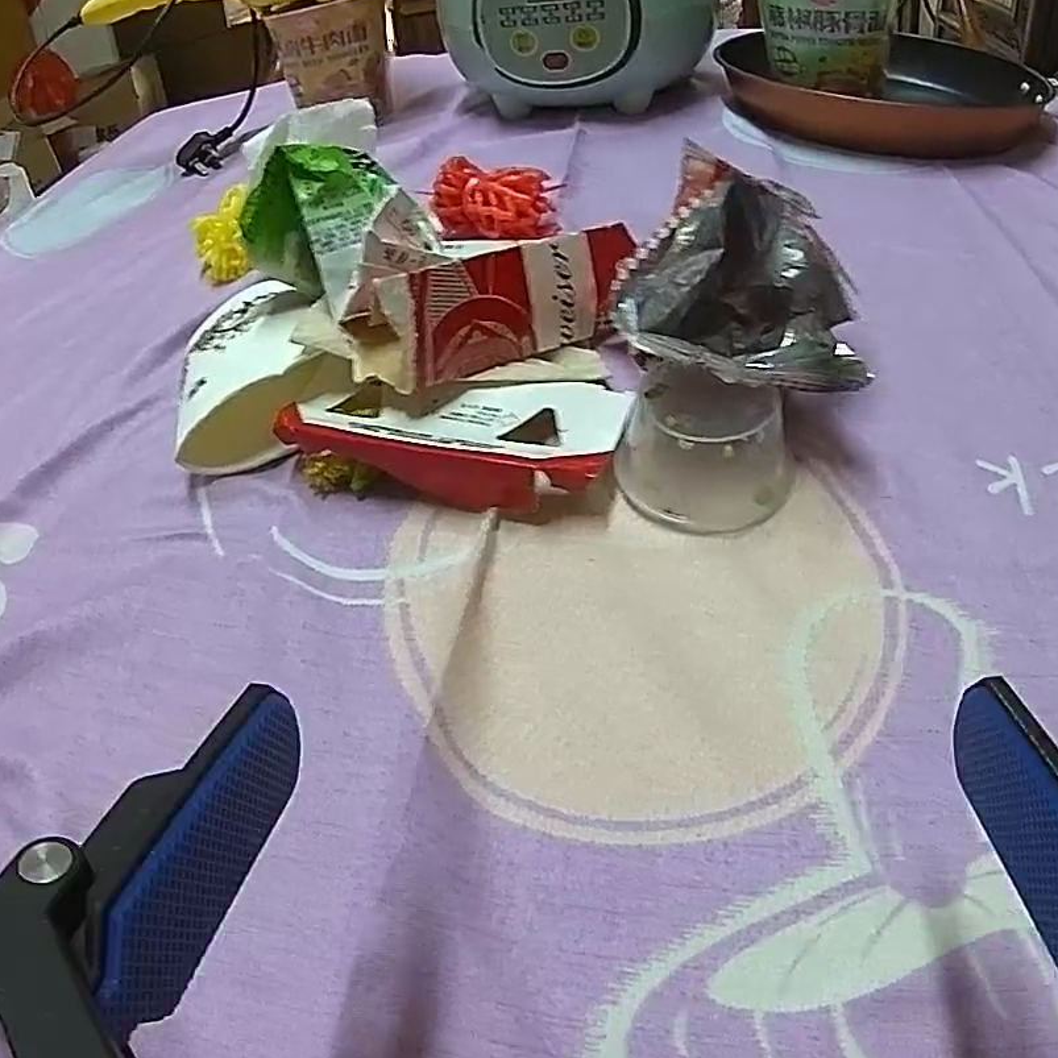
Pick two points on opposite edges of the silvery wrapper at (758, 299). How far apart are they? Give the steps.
True span: about 5.6 cm
Opposite edges: (722, 377), (805, 199)
Span in the image = sqrt((805 - 722)^2 + (377 - 199)^2) = 196 px
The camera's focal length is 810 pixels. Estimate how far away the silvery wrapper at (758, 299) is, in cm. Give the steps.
Depth = focal length * true span / span in the image = 810 * 5.6 / 196 = 23.1 cm
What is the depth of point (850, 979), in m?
0.137
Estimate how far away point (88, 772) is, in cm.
17.5
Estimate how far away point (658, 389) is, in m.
0.236
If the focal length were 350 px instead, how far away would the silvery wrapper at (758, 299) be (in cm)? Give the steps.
Depth = focal length * true span / span in the image = 350 * 5.6 / 196 = 10.0 cm
